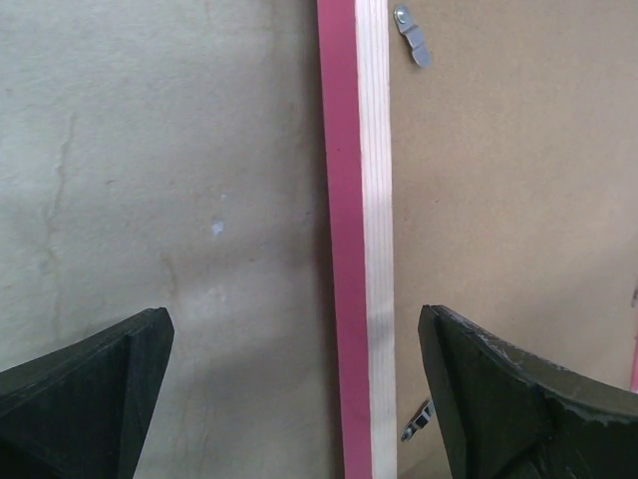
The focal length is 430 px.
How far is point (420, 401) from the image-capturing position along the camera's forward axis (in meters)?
0.23

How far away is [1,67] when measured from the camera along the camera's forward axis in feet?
0.43

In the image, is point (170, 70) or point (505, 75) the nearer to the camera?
point (170, 70)

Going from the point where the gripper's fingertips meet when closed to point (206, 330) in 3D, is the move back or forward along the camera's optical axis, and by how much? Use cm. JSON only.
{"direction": "forward", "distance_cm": 3.3}

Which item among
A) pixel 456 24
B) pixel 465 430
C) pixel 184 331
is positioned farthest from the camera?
pixel 456 24

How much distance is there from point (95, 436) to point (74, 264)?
0.07m

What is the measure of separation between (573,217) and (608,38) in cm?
11.5

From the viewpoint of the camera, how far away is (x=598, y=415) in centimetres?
6.2

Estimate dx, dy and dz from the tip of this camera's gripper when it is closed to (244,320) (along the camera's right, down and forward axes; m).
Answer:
(-0.025, 0.010, 0.042)

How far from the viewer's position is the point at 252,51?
0.17 m

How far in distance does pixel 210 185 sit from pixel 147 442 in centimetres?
11.1

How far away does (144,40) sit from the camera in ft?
0.49

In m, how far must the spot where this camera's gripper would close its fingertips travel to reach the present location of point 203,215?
0.06

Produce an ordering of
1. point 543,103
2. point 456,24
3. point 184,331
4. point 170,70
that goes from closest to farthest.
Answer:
point 170,70 < point 184,331 < point 456,24 < point 543,103

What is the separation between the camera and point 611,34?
10.72 inches

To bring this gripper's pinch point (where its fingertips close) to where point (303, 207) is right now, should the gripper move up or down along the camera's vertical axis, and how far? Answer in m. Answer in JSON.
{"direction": "up", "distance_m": 0.041}

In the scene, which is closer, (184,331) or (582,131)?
(184,331)

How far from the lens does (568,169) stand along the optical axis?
0.901 feet

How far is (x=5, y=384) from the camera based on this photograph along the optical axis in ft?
0.27

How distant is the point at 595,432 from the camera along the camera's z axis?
0.06m

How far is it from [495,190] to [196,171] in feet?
0.54

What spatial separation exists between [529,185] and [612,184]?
0.341ft

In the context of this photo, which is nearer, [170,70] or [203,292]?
[170,70]

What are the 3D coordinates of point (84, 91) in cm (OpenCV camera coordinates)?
(-7.9, -5.0, 14.3)

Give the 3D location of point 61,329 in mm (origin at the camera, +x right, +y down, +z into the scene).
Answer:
(-93, 33, 153)

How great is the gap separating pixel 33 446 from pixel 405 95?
0.18 meters

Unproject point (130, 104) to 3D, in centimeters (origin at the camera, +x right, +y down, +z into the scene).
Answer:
(-6.7, -4.8, 15.0)
